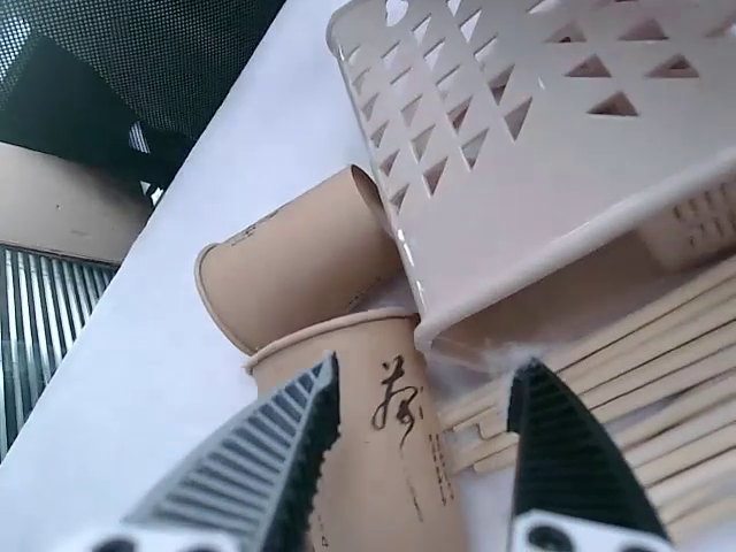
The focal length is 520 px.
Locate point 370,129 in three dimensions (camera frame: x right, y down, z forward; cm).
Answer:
(0.1, -6.2, 21.6)

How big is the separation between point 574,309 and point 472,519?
0.09 meters

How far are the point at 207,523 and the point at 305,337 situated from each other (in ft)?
0.38

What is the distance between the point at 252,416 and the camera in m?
0.11

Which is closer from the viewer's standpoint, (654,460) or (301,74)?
(654,460)

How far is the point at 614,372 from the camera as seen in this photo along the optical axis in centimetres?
18.4

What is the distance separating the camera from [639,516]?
7.7 cm

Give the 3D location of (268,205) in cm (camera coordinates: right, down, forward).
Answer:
(-7.0, -5.1, 36.1)

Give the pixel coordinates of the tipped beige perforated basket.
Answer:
[552,138]

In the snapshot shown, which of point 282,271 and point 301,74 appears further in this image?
point 301,74

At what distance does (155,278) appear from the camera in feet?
1.48

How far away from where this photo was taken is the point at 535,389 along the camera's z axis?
4.54 inches

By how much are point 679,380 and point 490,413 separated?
0.07 m

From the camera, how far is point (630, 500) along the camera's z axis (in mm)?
81

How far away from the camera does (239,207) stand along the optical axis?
38.6cm

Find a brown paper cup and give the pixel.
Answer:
[368, 461]

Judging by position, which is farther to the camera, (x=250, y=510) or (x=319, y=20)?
(x=319, y=20)

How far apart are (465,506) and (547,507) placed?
13.8cm

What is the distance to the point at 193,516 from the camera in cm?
8.1
